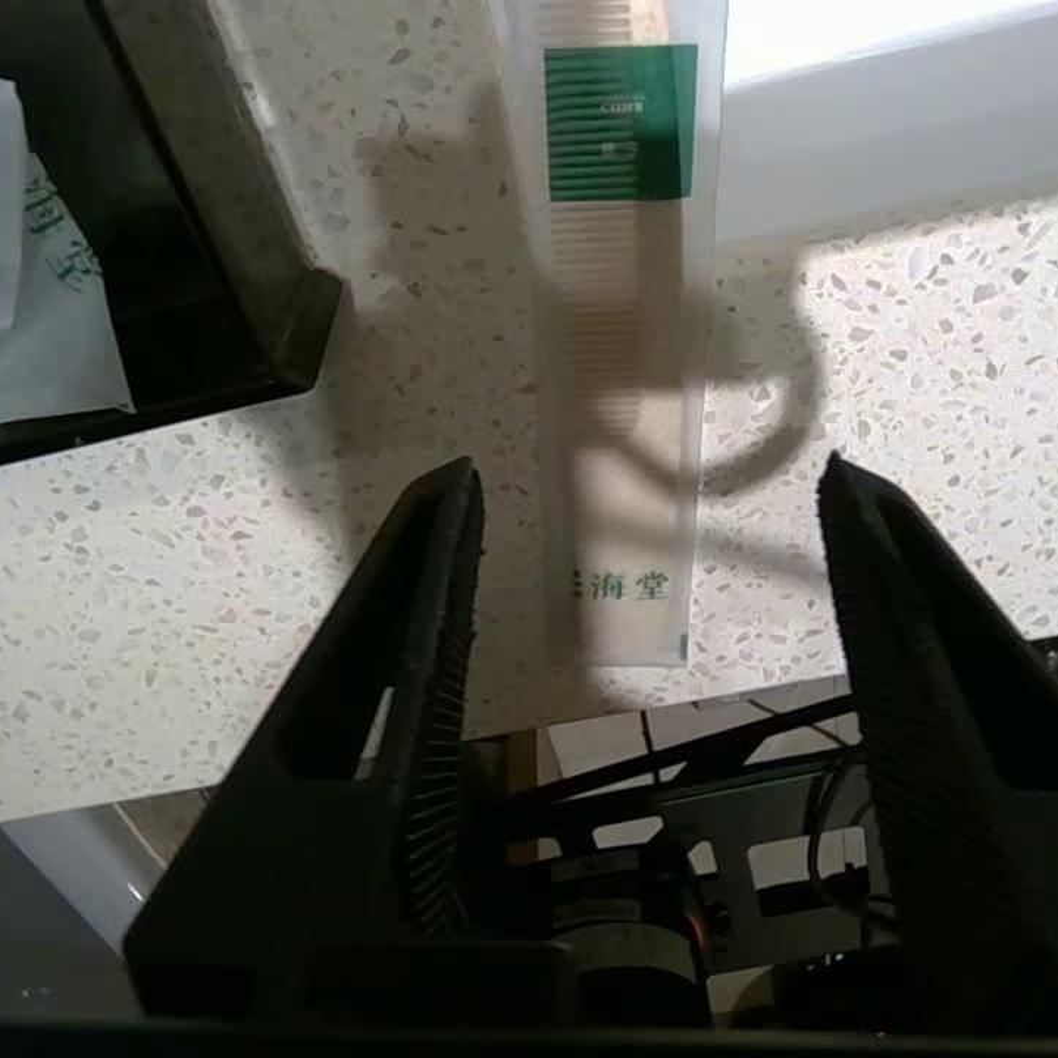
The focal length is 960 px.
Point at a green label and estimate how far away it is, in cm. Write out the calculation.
Location: (623, 90)
Edge pixels: (547, 125), (694, 121)
Span in pixels = √((694 − 547)² + (125 − 121)²) = 147 px
Physical span ≈ 2.9 cm
Distance = focal length × physical span / span in pixels = 960 × 2.9 / 147 = 18.9 cm
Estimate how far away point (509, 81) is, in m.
0.182
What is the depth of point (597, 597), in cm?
25.1
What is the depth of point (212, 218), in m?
0.151
